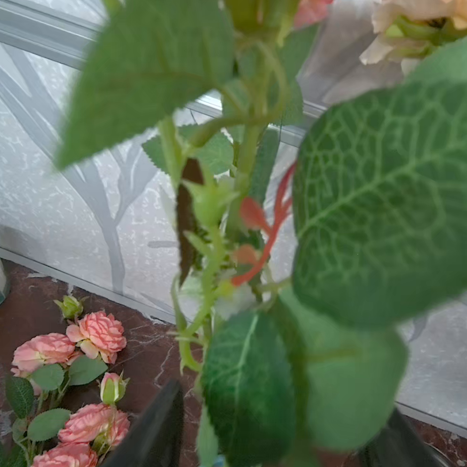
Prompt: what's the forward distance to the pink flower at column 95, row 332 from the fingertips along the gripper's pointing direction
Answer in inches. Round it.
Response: ~10 in.

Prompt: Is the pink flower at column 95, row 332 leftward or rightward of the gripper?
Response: Left.

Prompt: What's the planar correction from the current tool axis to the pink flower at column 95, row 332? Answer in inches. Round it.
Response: Left by 9 in and down by 10 in.

